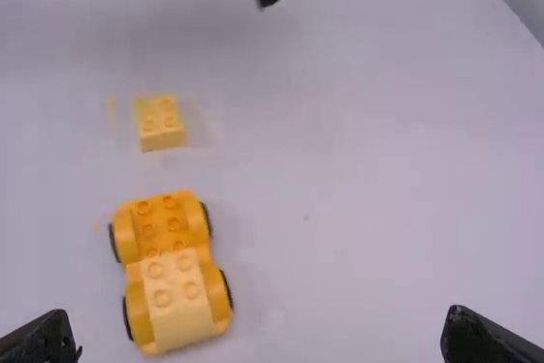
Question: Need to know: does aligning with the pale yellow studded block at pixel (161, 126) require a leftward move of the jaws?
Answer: Yes.

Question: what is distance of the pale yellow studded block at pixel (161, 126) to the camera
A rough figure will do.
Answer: Approximately 0.28 meters.

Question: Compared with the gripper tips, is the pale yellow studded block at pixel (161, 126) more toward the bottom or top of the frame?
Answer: Top.

